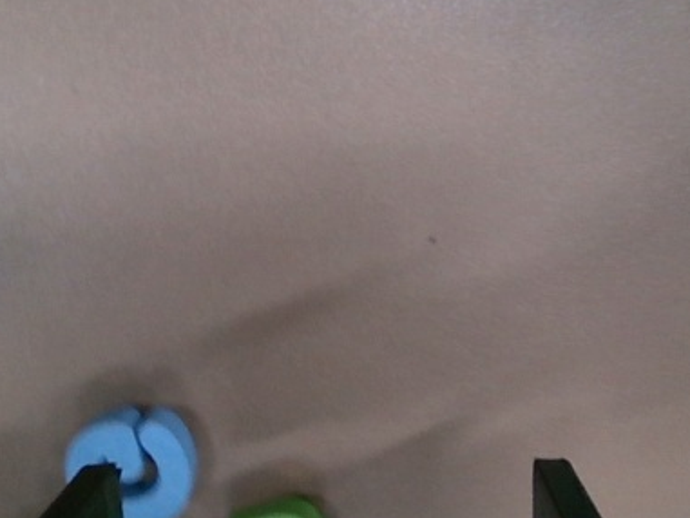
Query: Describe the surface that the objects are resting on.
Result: A plain, pale greyish-brown surface
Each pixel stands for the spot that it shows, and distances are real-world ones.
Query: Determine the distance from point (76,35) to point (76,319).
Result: about 7.0 cm
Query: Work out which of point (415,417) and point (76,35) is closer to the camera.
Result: point (76,35)
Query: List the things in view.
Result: A rounded blue object, part of a green object, and two dark gripper tips are in view on a plain surface.
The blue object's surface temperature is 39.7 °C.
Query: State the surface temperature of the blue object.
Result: 39.7 °C
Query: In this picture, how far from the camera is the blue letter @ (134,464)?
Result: about 18.1 cm
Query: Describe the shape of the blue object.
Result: It is a thick, rounded shape with a notch at the top and a small opening in the middle.
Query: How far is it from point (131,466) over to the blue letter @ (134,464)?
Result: about 0.1 cm
